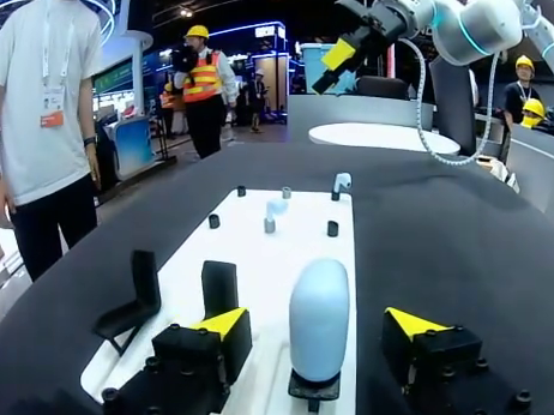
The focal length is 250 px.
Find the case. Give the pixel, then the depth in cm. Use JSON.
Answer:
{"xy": [319, 296], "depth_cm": 8.4}

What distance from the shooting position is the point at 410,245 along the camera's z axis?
0.207 m

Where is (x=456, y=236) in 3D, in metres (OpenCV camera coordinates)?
(0.182, 0.029, 0.211)

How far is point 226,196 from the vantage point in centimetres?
35.1

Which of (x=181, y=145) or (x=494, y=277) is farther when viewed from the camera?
(x=181, y=145)

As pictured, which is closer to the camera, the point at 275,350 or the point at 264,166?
the point at 275,350

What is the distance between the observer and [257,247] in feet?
0.705

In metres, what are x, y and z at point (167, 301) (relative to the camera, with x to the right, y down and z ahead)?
(-0.078, 0.063, 0.155)

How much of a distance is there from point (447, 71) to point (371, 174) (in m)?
0.943

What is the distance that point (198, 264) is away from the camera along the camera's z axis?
0.643 ft

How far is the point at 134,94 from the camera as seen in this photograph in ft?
9.254

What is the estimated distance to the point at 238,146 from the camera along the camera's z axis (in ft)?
2.195

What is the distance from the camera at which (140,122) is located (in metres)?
2.763

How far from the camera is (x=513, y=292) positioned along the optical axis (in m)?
0.124

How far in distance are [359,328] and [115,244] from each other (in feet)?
0.849

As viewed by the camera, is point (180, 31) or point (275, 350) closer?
point (275, 350)

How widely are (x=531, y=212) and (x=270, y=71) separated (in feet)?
18.385

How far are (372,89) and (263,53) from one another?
4715mm
